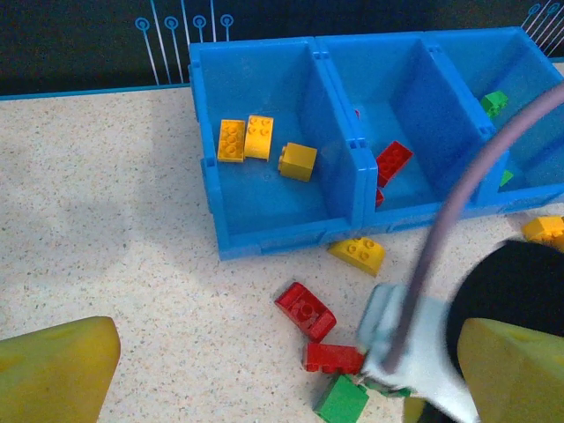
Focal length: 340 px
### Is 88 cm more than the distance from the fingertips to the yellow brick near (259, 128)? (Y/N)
Y

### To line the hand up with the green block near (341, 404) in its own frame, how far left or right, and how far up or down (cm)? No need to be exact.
The sideways and vertical offset from the gripper's axis to the green block near (341, 404) is 5 cm right and 22 cm down.

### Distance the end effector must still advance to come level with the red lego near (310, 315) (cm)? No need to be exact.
I'd say 20 cm.

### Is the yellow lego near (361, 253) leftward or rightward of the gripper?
Right.

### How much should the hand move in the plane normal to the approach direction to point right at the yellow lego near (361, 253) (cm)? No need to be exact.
Aligning the claw with the yellow lego near (361, 253) in the gripper's own frame takes 8 cm right and 15 cm down.

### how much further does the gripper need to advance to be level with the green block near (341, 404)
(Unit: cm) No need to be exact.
About 13 cm.

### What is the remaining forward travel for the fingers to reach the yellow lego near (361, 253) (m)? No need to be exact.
0.26 m forward.

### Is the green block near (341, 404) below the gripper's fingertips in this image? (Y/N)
Y.

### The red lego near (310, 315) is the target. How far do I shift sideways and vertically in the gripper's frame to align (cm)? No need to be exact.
To line the gripper up with the red lego near (310, 315) in its own frame, it should move 2 cm right and 18 cm down.

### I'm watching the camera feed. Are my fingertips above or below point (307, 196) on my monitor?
The fingertips appear below point (307, 196) in the picture.

